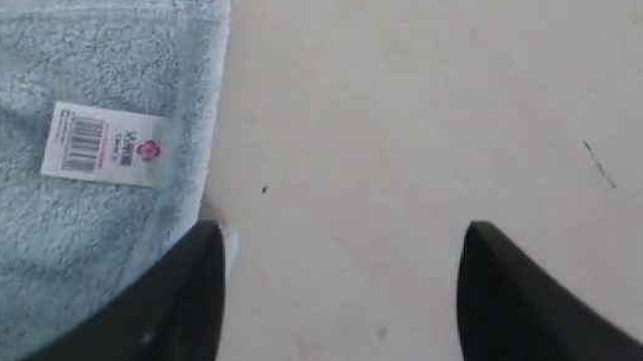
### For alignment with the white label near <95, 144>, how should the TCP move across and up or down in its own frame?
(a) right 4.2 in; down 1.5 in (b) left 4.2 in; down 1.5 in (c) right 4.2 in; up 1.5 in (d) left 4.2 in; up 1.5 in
b

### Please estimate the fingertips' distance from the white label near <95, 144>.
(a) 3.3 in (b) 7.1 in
b

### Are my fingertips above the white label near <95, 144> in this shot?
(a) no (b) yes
a

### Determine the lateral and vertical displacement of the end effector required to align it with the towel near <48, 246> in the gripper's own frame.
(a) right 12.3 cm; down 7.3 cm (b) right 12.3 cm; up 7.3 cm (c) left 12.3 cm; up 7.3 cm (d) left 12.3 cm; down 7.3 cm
d

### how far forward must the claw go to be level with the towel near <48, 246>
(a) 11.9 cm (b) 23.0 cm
a

